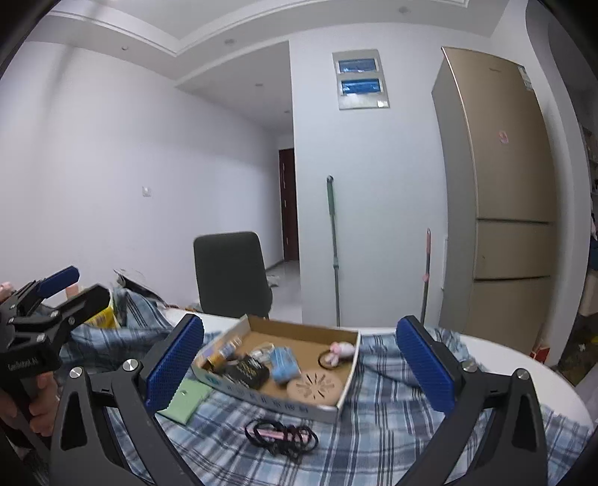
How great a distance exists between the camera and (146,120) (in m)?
1.47

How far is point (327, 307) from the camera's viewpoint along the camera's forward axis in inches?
60.14

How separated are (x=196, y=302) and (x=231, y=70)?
2.44 meters

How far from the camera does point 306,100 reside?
132.0 cm

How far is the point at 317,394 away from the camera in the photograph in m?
0.28

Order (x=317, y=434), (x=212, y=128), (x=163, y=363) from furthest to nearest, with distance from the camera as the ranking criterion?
(x=212, y=128) > (x=317, y=434) > (x=163, y=363)

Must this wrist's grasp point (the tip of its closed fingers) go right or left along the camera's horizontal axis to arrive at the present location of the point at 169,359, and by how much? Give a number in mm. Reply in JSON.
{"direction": "left", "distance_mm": 50}

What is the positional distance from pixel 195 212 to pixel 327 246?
155.1 centimetres

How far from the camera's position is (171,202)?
1926 millimetres

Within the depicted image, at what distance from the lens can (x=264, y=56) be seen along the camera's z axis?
1.53 meters

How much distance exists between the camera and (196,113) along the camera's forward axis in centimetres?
205.6

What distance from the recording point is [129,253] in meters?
1.49

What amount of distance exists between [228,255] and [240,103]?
2.43m

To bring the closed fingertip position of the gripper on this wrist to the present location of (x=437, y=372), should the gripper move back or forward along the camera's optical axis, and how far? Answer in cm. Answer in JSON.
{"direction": "back", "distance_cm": 6.5}

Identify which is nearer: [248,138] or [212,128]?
[212,128]

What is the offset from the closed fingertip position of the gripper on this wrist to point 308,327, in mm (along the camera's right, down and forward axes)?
(20, 112, 294)

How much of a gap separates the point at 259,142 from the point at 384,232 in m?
3.00

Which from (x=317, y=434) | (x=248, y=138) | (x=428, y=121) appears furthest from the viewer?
(x=248, y=138)

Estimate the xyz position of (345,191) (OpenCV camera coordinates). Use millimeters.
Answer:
(290, -360, 1361)

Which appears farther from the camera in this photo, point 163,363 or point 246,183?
point 246,183

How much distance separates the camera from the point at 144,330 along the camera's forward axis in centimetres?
35.2

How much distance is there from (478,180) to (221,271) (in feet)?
4.17

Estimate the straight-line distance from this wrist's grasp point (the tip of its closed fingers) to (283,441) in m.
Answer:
0.20

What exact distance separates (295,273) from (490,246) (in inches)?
124.87

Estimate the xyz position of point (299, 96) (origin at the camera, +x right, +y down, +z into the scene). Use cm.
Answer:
(1.1, -105.3, 132.9)

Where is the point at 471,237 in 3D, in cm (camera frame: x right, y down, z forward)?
(74.9, -5.1, 78.2)

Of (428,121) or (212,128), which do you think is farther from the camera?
(212,128)
